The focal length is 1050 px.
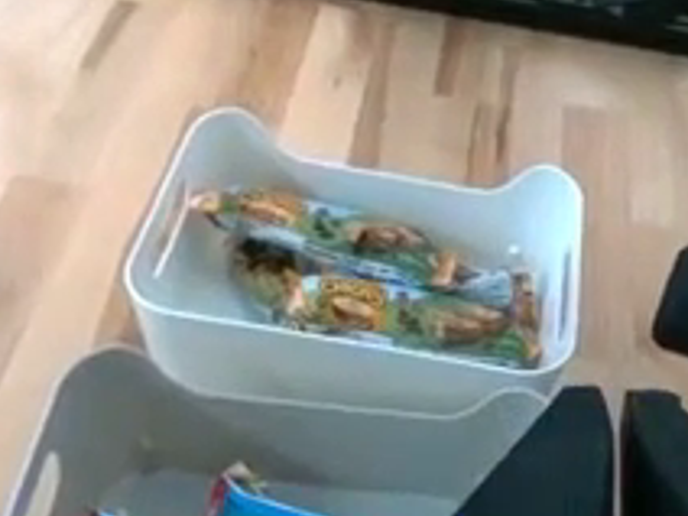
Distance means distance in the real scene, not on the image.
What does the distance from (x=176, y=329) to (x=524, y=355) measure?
16.5 centimetres

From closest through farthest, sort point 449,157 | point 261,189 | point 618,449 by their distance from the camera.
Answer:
point 618,449, point 261,189, point 449,157

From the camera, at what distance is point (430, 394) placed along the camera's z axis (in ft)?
1.463

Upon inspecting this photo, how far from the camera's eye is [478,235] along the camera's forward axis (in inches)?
22.00

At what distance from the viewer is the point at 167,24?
28.19 inches

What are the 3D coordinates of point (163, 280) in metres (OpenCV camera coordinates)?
(-0.080, 0.010, 0.503)

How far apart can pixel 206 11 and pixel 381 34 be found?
11.8cm

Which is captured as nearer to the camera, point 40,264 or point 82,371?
point 82,371

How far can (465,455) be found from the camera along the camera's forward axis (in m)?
0.450

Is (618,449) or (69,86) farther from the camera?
(69,86)

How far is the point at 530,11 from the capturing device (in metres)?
0.740

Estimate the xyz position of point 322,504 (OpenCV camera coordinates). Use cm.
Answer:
(-0.7, 10.7, 46.5)

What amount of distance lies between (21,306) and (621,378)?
0.995 ft

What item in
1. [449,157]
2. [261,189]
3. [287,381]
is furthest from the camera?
[449,157]

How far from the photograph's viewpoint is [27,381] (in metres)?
0.518

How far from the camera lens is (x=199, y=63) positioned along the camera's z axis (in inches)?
27.24

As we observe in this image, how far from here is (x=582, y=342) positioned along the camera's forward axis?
55.1 centimetres

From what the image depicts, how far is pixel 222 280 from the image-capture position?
21.31 inches

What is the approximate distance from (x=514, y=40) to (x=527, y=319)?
0.285 metres

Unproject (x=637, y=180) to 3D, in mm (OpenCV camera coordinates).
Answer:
(185, -49, 643)

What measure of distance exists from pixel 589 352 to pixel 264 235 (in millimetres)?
178

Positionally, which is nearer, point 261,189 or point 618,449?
point 618,449

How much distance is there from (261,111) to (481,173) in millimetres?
141
